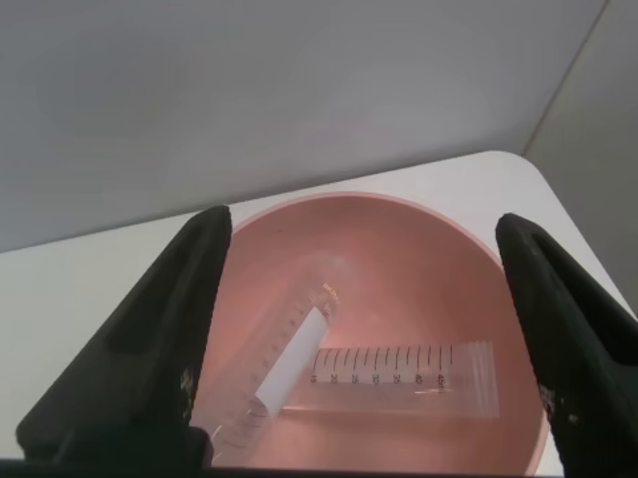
From the spot at <624, 262>, how far is the bowl near <422, 259>? [m] Use a full sentence. Answer: distance from the spot at <624, 262> to the bowl near <422, 259> is roughly 0.482 meters
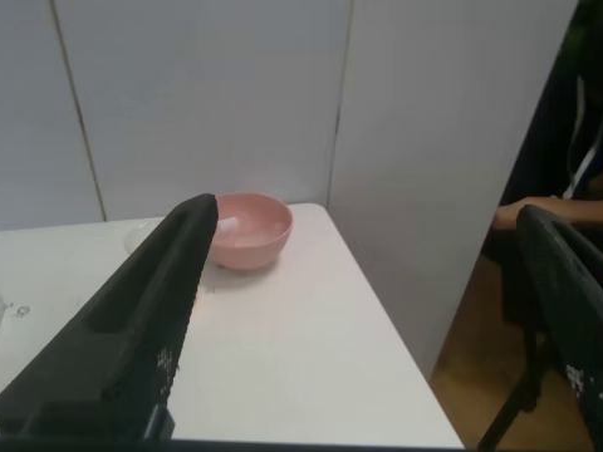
From the pink bowl near <248, 229>, how far is the spot at <219, 171>? [m] Use a full sentence. Answer: distance from the pink bowl near <248, 229> to the spot at <219, 171> is roughly 0.119 meters
